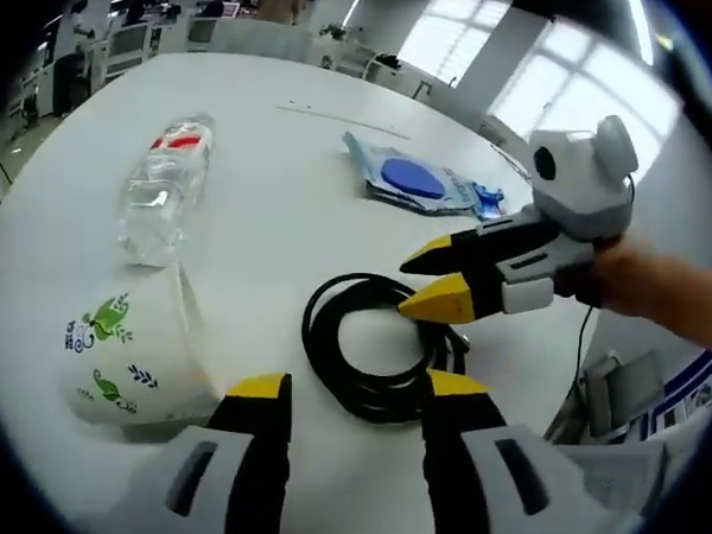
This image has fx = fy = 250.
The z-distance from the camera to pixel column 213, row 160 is 21 centimetres.
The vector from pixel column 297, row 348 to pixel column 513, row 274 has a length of 14 centimetres.
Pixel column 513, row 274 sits 12 centimetres from the camera.
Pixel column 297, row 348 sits 15 centimetres from the camera.
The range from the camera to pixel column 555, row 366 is 25 centimetres.
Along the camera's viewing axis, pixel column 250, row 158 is 24 centimetres out.
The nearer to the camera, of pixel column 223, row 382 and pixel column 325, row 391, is pixel column 223, row 382.
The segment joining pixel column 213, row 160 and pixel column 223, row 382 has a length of 21 centimetres.
